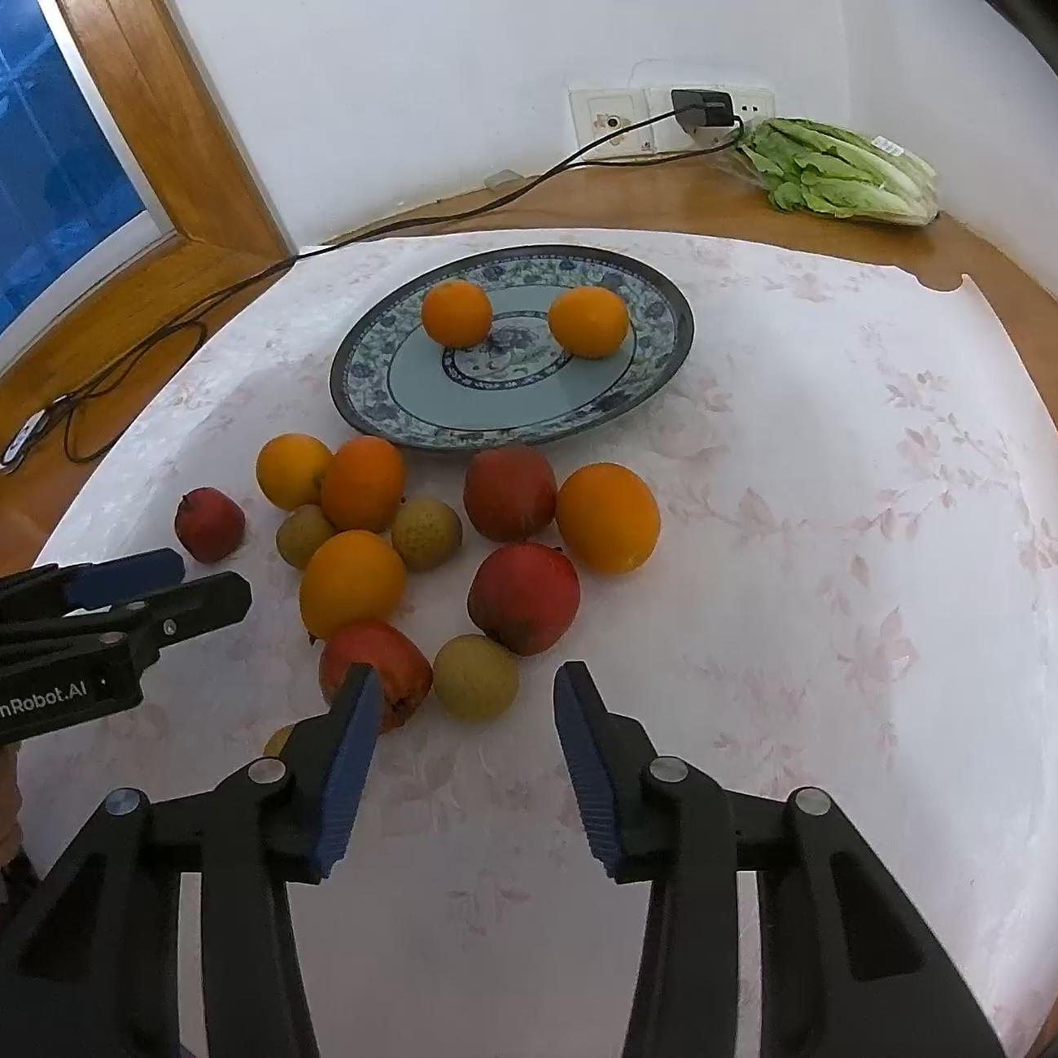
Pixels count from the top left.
Input: Does a push to the right in the image carry the small yellow fruit at (290, 461) toward or away from the small yellow-green fruit at (476, 674)? Return JSON.
Output: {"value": "toward"}
Input: If a laser pointer's dot moved from the small yellow fruit at (290, 461) to the red apple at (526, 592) on a screen displaying this picture, would it travel right or left? Return JSON.
Output: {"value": "right"}
